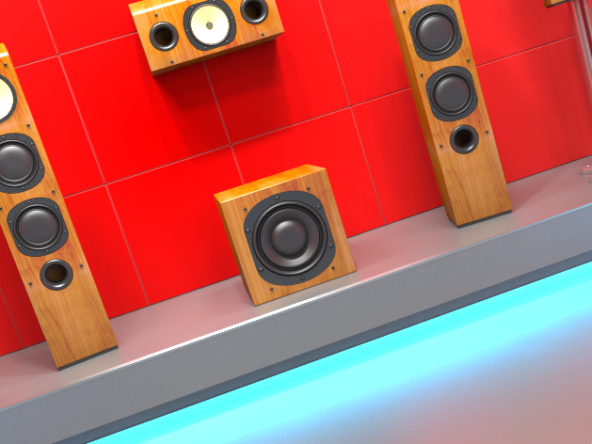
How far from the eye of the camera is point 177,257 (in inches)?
129

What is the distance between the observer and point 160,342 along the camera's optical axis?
8.70 ft

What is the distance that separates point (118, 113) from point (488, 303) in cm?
154

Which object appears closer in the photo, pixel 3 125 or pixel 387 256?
pixel 3 125

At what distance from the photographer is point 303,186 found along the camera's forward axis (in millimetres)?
2715

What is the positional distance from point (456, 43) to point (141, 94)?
1.19m

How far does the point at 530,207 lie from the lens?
290 centimetres

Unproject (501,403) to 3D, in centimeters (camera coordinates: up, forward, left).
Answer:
(-45, 203, -51)

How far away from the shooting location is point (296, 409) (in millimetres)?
2420

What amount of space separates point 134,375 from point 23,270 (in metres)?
0.50

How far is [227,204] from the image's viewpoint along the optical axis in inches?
106

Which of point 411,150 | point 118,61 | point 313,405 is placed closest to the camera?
point 313,405

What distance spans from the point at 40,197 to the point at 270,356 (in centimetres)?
88

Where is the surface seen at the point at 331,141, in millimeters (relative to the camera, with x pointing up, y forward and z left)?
(319, 3336, -143)

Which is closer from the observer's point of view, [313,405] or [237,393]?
[313,405]

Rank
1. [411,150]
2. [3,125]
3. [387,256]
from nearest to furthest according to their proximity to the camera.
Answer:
1. [3,125]
2. [387,256]
3. [411,150]

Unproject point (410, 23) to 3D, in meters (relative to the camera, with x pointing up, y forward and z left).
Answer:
(0.66, 2.81, -0.38)

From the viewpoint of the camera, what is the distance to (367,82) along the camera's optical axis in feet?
10.9

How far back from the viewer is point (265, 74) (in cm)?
327

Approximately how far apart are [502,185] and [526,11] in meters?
0.92

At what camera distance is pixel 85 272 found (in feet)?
8.90

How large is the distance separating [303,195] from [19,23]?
127 cm

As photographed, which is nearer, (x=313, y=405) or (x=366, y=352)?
(x=313, y=405)
